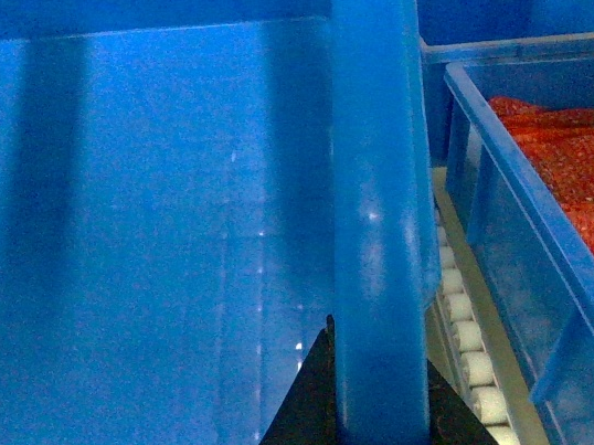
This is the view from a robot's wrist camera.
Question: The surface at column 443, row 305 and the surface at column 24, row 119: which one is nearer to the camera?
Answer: surface at column 24, row 119

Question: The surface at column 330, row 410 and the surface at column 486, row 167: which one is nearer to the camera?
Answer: surface at column 330, row 410

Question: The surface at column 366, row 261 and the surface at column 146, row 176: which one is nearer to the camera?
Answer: surface at column 366, row 261

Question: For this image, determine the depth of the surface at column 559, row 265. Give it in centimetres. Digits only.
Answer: 26.6

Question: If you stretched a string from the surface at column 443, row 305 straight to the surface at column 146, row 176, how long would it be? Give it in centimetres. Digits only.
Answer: 33.1

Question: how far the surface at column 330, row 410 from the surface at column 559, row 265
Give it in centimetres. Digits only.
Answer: 25.0

